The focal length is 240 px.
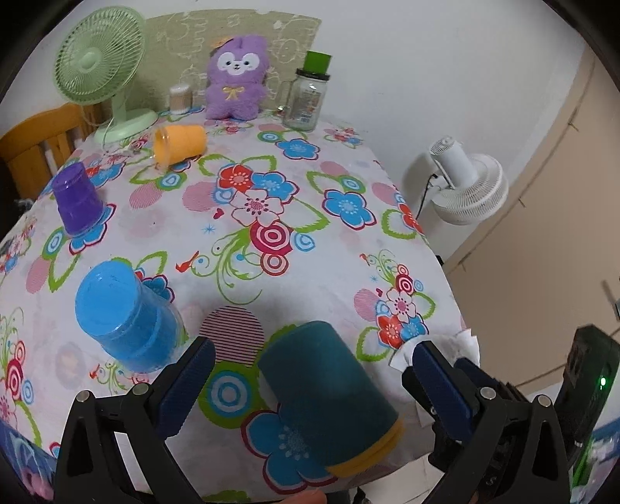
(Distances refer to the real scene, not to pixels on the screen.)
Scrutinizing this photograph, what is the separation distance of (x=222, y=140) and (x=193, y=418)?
1.402ft

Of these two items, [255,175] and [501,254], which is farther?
[501,254]

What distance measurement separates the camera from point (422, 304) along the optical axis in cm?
26.2

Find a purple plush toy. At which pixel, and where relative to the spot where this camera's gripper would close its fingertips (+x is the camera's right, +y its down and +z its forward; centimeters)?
(236,78), offset (-15.6, -43.5, 23.0)

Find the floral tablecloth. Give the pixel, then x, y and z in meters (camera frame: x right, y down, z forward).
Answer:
[271,217], at (-0.048, -0.063, 0.282)

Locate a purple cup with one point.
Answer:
[76,200]

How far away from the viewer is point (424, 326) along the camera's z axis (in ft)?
0.805

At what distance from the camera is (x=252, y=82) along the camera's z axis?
38.3 centimetres

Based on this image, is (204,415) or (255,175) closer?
(204,415)

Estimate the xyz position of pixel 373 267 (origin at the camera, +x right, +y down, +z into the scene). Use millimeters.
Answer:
(73, -3, 276)

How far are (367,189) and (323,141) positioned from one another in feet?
0.551

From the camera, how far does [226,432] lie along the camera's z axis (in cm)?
14.4

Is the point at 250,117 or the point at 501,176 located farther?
the point at 501,176

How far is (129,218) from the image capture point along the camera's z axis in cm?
23.0

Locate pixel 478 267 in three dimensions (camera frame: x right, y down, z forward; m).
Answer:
(0.893, -0.011, 1.053)

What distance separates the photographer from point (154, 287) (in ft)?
0.640

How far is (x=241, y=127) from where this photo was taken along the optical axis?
16.45 inches

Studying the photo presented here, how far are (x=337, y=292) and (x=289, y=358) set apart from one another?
0.110 metres

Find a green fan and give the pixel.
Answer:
(97,66)

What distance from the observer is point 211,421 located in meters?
0.146

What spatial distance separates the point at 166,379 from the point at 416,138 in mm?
857

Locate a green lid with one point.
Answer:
(317,63)

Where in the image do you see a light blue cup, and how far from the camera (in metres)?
(124, 314), 0.104 metres
